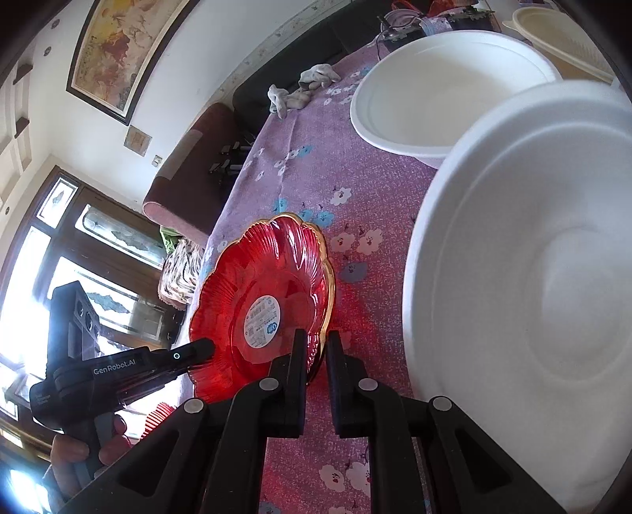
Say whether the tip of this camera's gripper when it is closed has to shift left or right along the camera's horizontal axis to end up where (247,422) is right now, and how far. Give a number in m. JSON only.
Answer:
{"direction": "left", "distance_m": 0.020}

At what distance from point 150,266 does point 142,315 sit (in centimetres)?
63.5

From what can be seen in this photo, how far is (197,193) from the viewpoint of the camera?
1179mm

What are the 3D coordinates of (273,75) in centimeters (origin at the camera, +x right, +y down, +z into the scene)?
(-22.8, -117.2, 107.7)

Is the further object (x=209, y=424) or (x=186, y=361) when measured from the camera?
(x=186, y=361)

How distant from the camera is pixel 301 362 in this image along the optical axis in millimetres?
95

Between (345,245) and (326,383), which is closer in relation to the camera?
(326,383)

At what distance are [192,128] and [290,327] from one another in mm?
1635

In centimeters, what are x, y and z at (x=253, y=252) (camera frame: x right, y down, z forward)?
(-5.0, -1.7, 20.4)

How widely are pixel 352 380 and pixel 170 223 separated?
1380 millimetres

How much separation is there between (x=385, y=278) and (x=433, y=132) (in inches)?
4.60

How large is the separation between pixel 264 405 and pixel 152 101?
231.7cm

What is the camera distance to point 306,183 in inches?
9.74

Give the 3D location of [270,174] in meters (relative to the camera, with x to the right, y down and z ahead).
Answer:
(-0.059, -0.142, 0.327)

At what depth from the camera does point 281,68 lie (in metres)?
1.033

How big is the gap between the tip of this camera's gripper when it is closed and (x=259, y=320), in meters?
0.074

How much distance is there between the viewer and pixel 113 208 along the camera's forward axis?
7.579 ft

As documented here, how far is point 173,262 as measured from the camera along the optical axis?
85.07 inches

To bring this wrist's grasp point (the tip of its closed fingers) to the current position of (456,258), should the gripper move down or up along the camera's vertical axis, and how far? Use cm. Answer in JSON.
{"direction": "up", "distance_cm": 4.2}

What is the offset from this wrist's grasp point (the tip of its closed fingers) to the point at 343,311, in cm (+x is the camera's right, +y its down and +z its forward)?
(1.9, -1.2, 2.5)

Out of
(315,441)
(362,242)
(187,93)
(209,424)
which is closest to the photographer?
(209,424)

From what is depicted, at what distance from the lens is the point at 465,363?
0.086 metres

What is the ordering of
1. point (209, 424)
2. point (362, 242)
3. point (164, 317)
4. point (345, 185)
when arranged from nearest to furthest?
point (209, 424) < point (362, 242) < point (345, 185) < point (164, 317)

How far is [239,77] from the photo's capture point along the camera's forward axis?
122.6cm

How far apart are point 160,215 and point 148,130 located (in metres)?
1.315

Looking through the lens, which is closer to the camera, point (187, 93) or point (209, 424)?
point (209, 424)

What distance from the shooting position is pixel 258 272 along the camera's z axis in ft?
0.666
